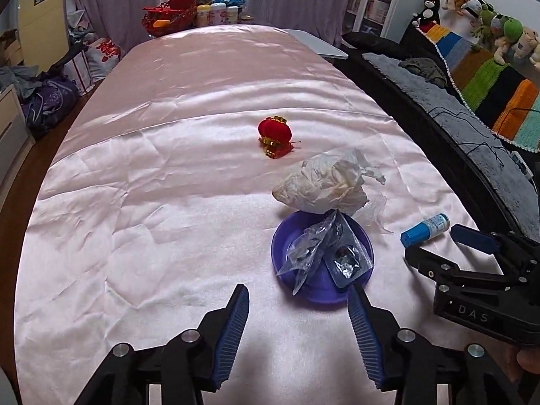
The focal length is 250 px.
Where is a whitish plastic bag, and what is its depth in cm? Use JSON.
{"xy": [327, 182], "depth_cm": 16.5}
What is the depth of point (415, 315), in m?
0.173
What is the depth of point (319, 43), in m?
1.003
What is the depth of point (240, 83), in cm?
33.2
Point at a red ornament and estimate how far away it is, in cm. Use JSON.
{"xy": [274, 131], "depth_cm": 23.9}
